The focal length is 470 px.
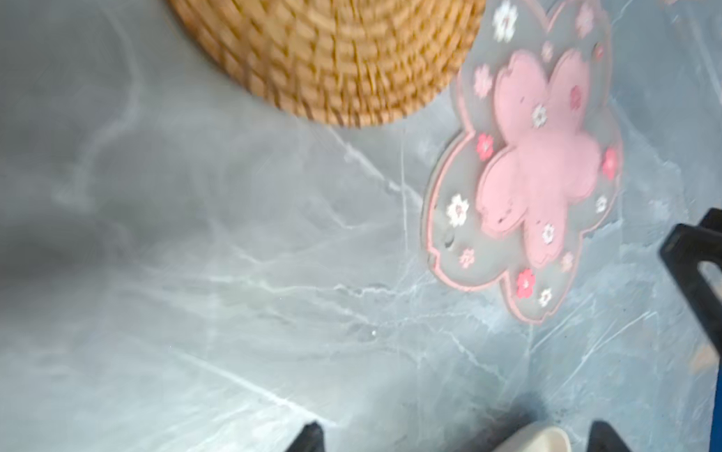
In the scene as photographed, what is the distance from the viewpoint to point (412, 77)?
0.152m

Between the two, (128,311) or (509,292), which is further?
(509,292)

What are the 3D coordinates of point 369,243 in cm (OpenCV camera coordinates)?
(0.4, 0.5, 16.5)

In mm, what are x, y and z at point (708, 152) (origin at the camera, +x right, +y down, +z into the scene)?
(295, -58, 346)

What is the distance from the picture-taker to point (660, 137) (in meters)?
0.286

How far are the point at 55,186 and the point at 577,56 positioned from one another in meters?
0.208

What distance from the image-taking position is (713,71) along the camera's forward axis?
325mm

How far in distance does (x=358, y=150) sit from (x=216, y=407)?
0.081m

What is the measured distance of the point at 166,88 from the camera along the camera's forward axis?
12.3cm

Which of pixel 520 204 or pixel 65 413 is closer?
pixel 65 413

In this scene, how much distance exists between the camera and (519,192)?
0.677 ft

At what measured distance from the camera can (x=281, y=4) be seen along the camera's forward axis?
12.5cm

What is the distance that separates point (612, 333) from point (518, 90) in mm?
188

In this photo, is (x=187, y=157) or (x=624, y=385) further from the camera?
(x=624, y=385)

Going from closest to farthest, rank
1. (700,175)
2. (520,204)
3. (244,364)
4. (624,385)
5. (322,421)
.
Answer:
(244,364) → (322,421) → (520,204) → (624,385) → (700,175)

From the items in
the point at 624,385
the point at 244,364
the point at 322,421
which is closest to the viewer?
the point at 244,364

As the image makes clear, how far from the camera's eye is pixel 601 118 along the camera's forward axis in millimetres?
235

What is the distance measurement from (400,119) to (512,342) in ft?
0.412

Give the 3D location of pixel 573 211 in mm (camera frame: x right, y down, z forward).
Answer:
(113, -7, 234)

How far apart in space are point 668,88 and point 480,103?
0.193m

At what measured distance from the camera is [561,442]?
0.246 m

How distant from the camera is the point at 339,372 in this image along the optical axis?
0.169 metres
